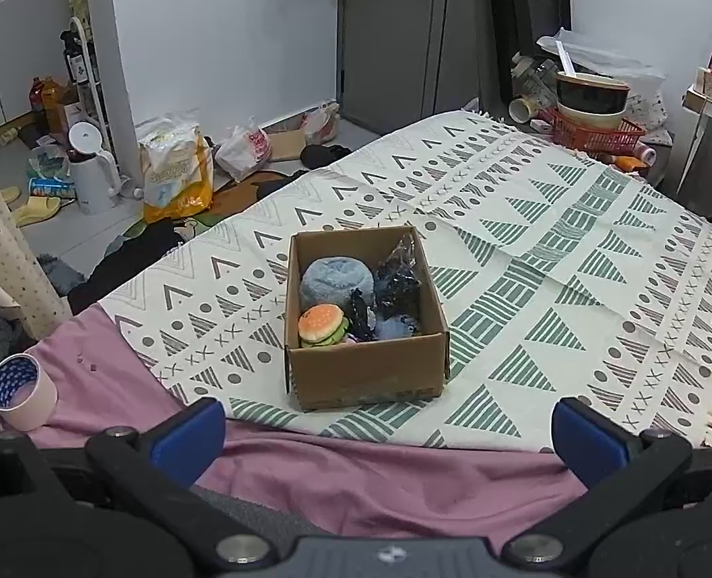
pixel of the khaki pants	Not in frame.
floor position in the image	(x=85, y=240)
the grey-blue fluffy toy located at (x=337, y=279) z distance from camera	22.3 in.
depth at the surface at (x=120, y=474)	3.0 in.
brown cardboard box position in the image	(x=368, y=372)
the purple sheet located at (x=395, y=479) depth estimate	17.9 in.
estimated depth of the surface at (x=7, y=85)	74.4 in.
